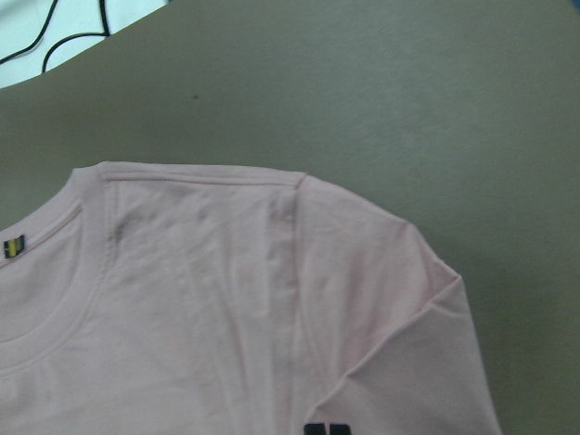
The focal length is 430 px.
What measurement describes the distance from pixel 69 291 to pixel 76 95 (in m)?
0.137

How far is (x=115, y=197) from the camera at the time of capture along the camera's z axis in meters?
0.272

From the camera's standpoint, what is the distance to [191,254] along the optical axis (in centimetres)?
24.9

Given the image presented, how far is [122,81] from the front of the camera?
11.51 inches

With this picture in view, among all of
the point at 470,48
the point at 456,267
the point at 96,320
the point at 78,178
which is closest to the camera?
the point at 456,267

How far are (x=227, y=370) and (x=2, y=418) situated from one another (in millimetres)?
150

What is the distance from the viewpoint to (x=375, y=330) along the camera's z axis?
21.3 centimetres

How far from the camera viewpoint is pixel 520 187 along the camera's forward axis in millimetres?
211

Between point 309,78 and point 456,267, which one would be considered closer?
point 456,267

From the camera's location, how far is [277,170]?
248mm

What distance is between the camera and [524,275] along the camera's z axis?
0.202 meters

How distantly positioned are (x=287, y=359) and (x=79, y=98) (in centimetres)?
22.7

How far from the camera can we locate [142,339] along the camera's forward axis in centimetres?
24.5

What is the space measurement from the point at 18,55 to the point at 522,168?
51.8 cm

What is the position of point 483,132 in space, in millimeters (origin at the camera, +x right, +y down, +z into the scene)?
(100, -44, 222)

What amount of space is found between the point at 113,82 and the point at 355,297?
0.218 m

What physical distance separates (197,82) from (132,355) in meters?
0.172

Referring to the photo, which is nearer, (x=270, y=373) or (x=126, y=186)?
(x=270, y=373)

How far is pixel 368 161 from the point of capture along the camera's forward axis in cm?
23.5

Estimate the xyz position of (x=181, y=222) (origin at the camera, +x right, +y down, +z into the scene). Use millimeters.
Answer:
(-65, 3, 256)

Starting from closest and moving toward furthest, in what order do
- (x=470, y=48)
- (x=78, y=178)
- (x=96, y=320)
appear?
(x=470, y=48) → (x=96, y=320) → (x=78, y=178)

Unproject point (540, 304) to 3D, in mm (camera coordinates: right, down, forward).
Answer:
(116, 40, 198)

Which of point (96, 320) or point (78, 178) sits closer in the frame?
point (96, 320)
